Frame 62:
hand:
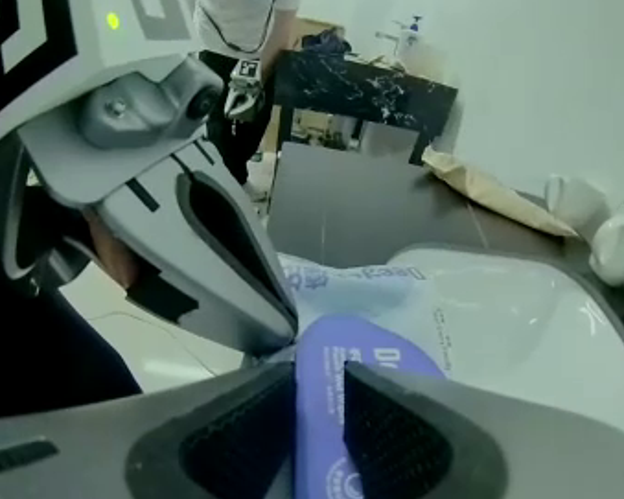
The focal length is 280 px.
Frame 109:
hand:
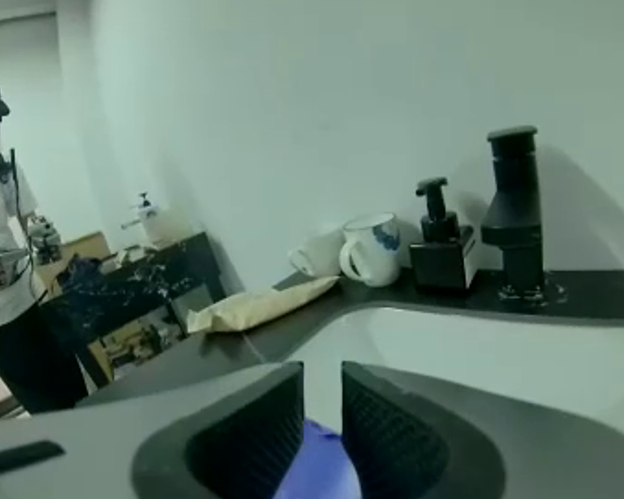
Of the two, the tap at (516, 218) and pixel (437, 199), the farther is pixel (437, 199).
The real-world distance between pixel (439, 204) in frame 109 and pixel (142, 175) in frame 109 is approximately 1207 millimetres.
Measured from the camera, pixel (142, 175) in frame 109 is 1081 millimetres away.
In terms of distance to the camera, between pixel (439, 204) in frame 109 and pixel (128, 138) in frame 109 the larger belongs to pixel (128, 138) in frame 109.
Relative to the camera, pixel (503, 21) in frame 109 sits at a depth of 201 millimetres.
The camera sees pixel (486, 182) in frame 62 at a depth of 319 millimetres.
